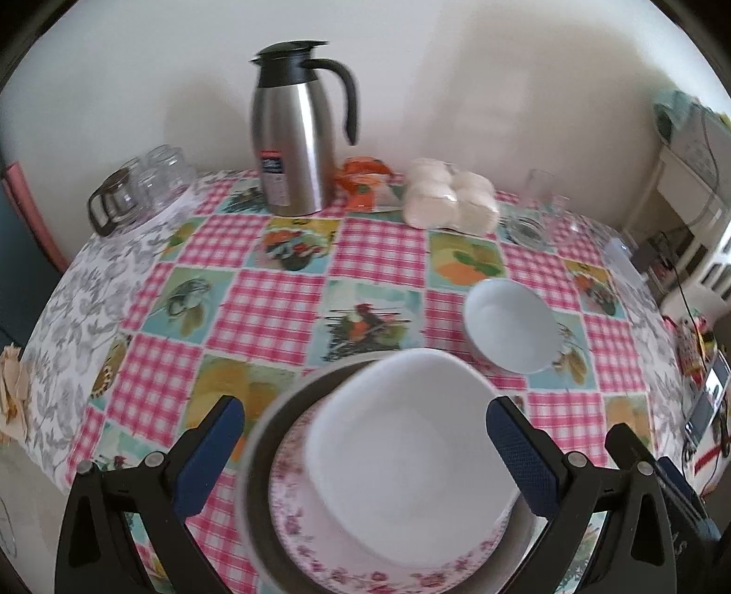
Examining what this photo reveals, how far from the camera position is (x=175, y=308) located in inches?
12.68

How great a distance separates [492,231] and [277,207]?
34.9 cm

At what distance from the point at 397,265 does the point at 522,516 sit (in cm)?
31.6

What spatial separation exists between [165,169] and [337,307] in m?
0.482

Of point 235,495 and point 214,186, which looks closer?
point 235,495

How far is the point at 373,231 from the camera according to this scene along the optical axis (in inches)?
16.16

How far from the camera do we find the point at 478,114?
44.3 cm

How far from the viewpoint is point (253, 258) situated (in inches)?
14.81

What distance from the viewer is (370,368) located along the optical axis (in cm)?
14.8

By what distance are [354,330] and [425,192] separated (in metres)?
0.213

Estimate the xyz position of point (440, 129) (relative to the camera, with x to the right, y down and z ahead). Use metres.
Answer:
(0.147, -0.332, 0.483)

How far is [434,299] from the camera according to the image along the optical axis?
0.342 metres

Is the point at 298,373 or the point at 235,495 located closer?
the point at 235,495

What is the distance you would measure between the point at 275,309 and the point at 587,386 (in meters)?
0.402

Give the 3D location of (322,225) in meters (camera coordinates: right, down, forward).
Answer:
(-0.065, -0.110, 0.425)

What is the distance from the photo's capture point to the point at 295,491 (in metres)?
0.173

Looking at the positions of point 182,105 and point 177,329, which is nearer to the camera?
point 177,329

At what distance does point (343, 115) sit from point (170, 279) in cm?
42.8

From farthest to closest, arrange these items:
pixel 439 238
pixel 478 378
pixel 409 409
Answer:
pixel 439 238, pixel 409 409, pixel 478 378

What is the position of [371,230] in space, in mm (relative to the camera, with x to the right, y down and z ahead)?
(9, -97, 412)

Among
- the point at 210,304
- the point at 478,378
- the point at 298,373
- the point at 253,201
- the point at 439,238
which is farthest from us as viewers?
the point at 253,201

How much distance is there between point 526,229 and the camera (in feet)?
1.339

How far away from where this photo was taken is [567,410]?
0.824ft
